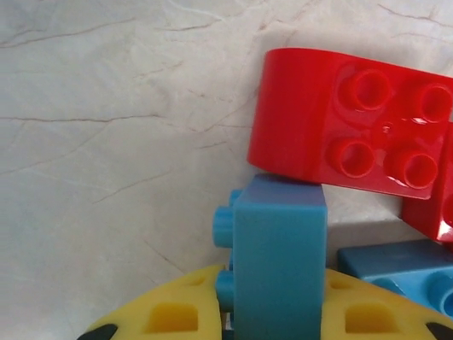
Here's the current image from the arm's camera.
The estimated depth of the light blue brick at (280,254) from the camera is 7 centimetres.
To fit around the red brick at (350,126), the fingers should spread 3 centimetres.
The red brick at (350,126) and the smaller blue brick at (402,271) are 4 centimetres apart.
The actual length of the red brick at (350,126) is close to 5 centimetres.
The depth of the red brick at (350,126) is 8 centimetres.
